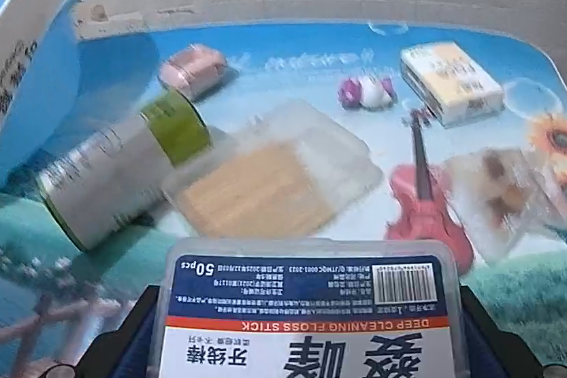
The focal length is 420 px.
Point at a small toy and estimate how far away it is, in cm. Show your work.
Pixel: (368, 92)
Endpoints: (337, 92), (395, 92)
Size in pixels = 395 − 337 = 58 px
Real size ≈ 3.7 cm
Distance from the camera = focal length × real size ÷ size in pixels = 420 × 3.7 ÷ 58 = 26.8 cm
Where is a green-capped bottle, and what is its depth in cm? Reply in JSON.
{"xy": [116, 174], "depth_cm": 19.3}
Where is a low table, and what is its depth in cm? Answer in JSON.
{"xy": [545, 283], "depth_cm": 17.4}
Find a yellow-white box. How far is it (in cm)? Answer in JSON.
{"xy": [450, 82], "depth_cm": 24.9}
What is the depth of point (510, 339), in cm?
8.2
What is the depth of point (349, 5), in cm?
76.3
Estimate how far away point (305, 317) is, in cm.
9.6
